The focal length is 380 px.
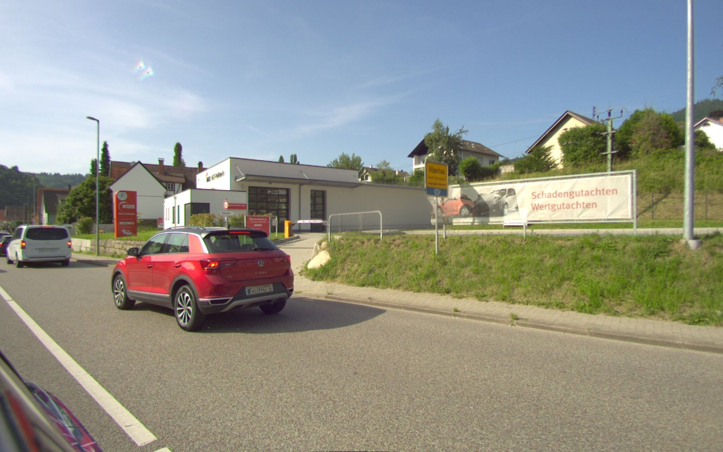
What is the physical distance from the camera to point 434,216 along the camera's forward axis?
9.88 meters

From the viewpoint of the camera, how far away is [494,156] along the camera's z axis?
242ft

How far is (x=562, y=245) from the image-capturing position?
25.3 feet

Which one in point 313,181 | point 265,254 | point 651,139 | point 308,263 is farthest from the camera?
point 651,139

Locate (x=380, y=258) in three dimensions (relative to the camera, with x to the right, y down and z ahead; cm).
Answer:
(64, 87, 994)

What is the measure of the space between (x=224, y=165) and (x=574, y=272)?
30.6 meters

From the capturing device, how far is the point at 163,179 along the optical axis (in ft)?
186

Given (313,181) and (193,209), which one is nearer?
(193,209)

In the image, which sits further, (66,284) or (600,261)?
(66,284)

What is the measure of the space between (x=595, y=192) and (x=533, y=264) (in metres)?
1.95

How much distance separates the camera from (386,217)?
1080 centimetres

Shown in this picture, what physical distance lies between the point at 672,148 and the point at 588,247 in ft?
145

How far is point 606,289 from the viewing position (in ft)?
21.0

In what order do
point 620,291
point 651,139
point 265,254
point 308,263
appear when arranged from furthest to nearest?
point 651,139
point 620,291
point 308,263
point 265,254

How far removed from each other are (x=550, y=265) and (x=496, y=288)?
1.11 metres

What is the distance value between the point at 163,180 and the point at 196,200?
33.2 meters

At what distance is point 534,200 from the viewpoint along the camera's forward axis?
838 centimetres

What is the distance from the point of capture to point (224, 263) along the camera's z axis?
16.6ft

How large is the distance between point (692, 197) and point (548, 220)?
7.76 feet

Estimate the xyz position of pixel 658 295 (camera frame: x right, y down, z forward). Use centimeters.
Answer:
(476, 109, 592)

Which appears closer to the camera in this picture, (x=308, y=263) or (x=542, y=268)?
(x=308, y=263)

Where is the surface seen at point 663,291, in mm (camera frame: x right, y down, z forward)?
(4890, 1034, 5968)

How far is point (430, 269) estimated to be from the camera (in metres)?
8.72
